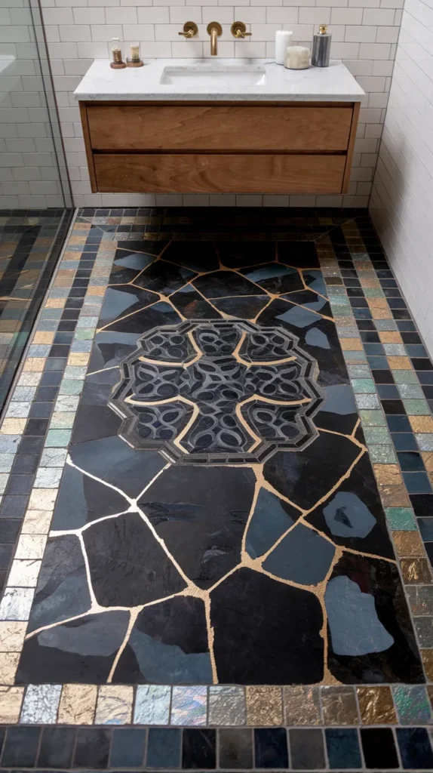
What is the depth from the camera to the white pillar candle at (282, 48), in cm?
334.0
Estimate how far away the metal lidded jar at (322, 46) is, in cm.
331.2
